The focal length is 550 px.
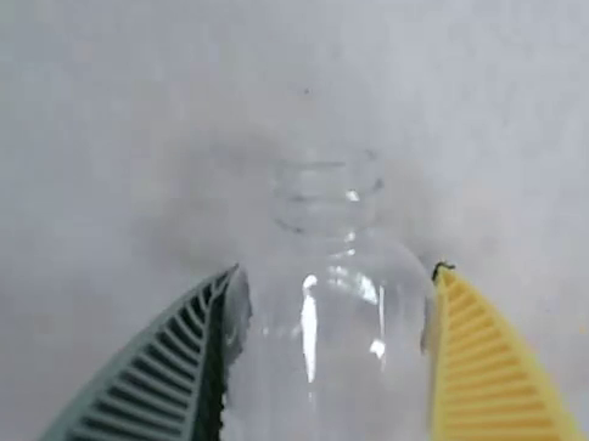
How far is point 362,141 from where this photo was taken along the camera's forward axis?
0.423 ft

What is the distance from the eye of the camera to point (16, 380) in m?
0.151

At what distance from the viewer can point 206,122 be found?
5.13 inches

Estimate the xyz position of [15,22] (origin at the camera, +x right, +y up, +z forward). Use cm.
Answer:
(-6.5, 4.6, 12.8)

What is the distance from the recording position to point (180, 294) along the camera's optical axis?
0.465 feet

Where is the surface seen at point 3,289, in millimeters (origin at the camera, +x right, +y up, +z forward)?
(-75, -18, 145)

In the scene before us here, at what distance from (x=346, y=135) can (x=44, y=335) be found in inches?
3.71

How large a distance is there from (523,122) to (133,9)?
9.4 centimetres

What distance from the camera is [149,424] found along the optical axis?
0.329 ft

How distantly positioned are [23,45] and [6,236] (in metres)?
0.047

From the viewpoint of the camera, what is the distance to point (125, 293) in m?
0.143

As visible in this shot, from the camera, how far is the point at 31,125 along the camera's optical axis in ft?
0.438

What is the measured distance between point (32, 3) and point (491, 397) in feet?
0.429

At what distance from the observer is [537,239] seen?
0.432 ft
